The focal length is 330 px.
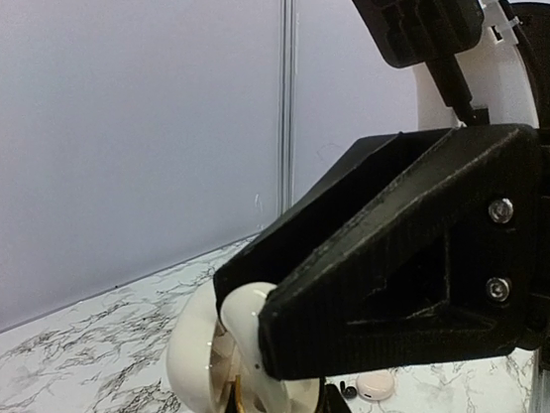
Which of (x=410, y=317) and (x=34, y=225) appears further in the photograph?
(x=34, y=225)

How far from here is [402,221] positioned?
0.062 metres

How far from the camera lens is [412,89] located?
71.2cm

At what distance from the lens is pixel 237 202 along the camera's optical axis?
0.873m

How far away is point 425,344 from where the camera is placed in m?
0.069

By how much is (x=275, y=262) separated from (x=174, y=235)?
69.8 centimetres

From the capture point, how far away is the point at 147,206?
26.28 inches

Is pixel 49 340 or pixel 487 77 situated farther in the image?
pixel 49 340

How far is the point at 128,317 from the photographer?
51.0 centimetres

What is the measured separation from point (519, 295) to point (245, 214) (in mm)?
846

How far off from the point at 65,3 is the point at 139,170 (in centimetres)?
36.5

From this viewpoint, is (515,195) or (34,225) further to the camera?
(34,225)

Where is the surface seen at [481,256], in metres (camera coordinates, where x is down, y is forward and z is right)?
(0.013, 0.076, 0.054)

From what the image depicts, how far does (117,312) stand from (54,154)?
300mm

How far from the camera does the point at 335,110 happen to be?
86.3 centimetres

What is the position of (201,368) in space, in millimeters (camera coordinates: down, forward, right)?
(36, 67, -16)

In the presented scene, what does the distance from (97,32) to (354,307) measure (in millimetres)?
663

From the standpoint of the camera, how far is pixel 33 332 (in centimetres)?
43.5

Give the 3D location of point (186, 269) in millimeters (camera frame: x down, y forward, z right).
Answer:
(134, 693, -190)

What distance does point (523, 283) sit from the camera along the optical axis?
72 mm

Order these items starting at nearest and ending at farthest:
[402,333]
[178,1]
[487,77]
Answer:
[402,333] < [487,77] < [178,1]

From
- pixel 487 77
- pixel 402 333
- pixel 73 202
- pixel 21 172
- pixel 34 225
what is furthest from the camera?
pixel 73 202

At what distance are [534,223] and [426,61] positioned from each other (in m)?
0.058
